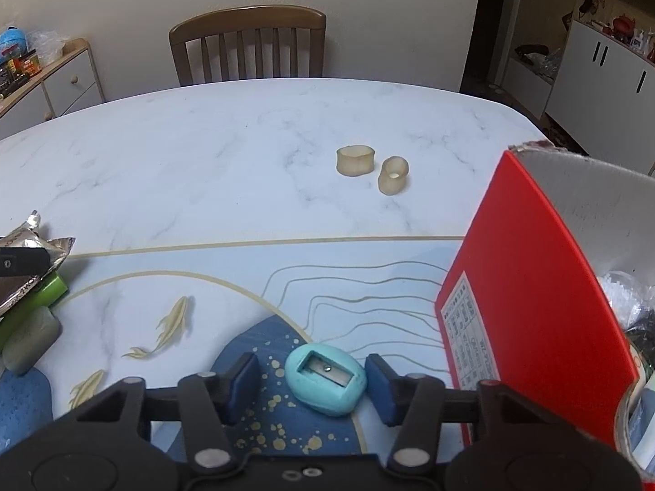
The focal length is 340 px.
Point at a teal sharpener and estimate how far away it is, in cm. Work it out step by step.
Position in the image: (326, 381)
Edge pixels: (287, 357), (361, 397)
Size in the image = sqrt((361 - 287)**2 + (397 - 357)**2) = 84 px
Real size ~ 3.9 cm
Distance = focal length * real size / size in the image = 340 * 3.9 / 84 = 15.8 cm
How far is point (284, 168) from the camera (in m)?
0.268
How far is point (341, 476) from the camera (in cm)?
5.3
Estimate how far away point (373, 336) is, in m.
0.182
